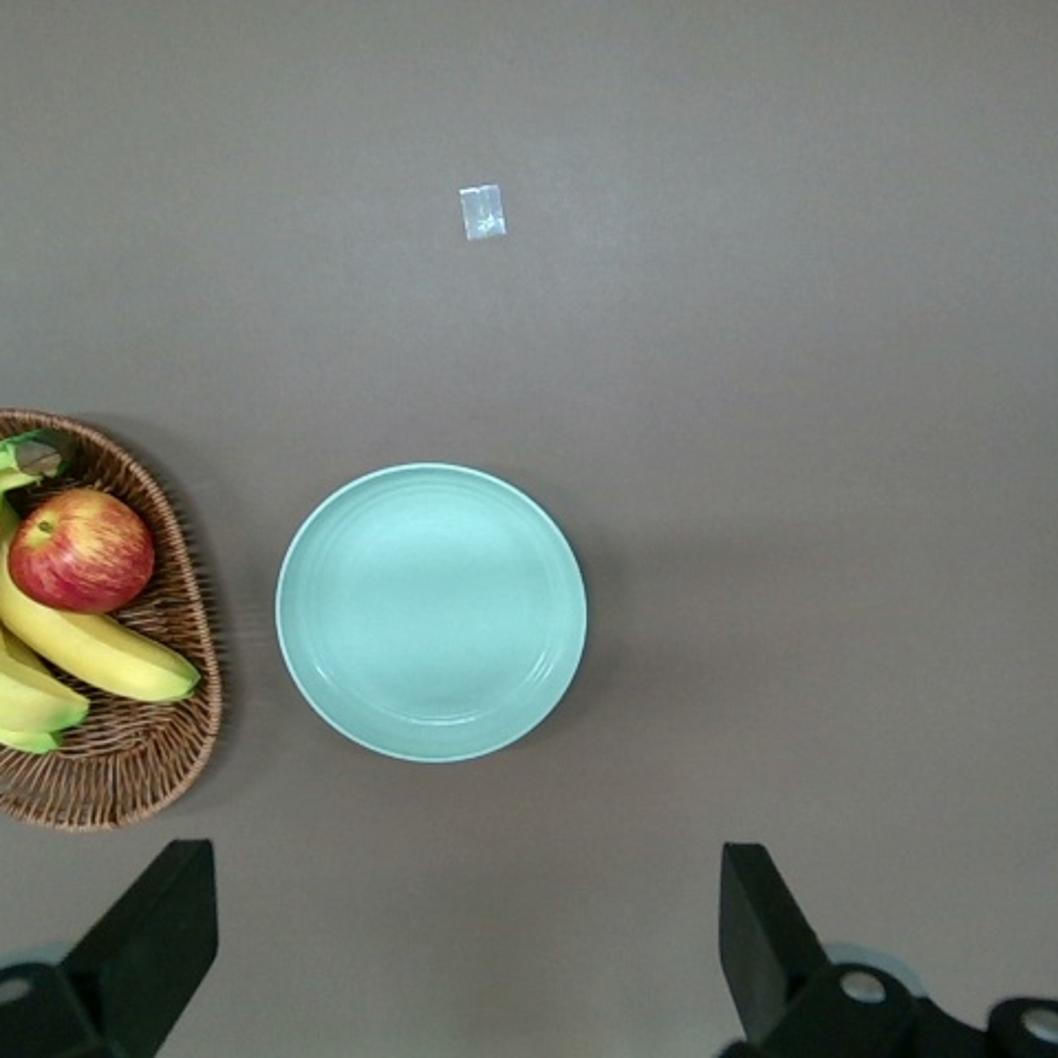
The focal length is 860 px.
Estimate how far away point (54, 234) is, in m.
0.52
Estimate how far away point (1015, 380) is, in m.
0.53
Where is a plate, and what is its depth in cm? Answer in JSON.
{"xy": [428, 611], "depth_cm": 56.3}
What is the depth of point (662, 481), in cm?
54.9
